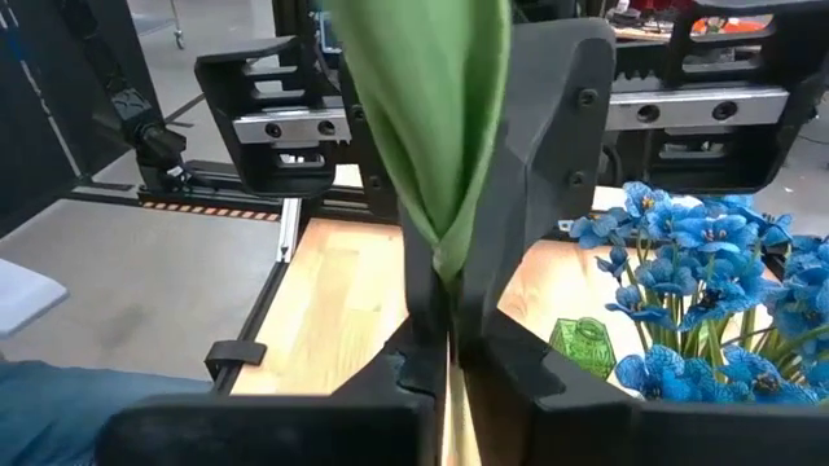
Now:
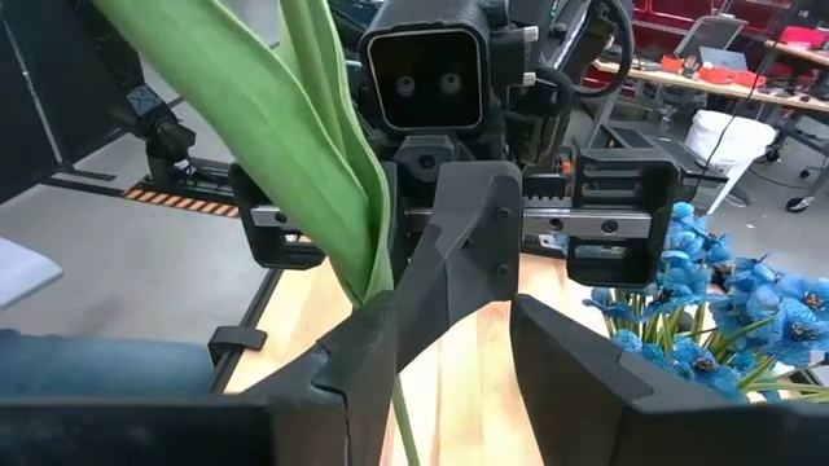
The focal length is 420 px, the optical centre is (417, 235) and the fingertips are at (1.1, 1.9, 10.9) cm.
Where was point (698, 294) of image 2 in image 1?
[755, 295]
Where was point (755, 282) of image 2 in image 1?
[827, 272]
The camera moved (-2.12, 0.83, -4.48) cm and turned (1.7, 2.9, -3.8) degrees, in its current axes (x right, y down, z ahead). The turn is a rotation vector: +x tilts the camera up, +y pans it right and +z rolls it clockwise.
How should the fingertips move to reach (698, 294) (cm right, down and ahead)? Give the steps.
Same point in image 1: (755, 295)
Lens distortion: small
With the camera's turn undone = (755, 295) rotated by (-1.7, -2.9, 3.8) degrees = (718, 326)
Shift in y = 326 - 294 = 32 px
Pixels from centre = 326 - 235 = 91 px
Depth = (focal length · move down - pixels from centre · move ahead) / shift = (420 · 0.83 - 91 · (-4.48)) / 32 = (348.6 - (-407.68)) / 32 = 756.28 / 32 = 23.6 cm
Right of the camera ≈ 16.0 cm
Down from the camera ≈ 3.4 cm
Offset = (right, down, depth) - fingertips = (16.0, 3.4, 23.6) - (1.1, 1.9, 10.9) = (14.9, 1.5, 12.7) cm
Between the fingers? no
